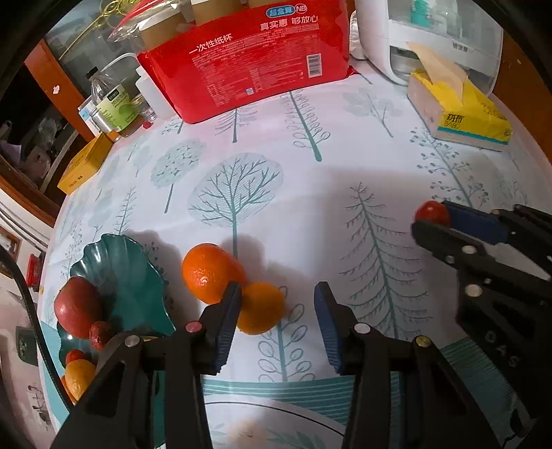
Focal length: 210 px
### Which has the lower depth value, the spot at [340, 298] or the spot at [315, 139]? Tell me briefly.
the spot at [340, 298]

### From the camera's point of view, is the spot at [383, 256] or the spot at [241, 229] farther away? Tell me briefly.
The spot at [241, 229], I'd say.

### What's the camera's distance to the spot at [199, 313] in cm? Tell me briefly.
Roughly 15.4 centimetres from the viewpoint.

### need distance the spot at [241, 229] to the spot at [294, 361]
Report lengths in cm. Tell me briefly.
~11.3 centimetres

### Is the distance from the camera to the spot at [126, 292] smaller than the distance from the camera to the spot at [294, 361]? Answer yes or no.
No.

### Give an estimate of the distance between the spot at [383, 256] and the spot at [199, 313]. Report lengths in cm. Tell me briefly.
Close to 14.9 centimetres.

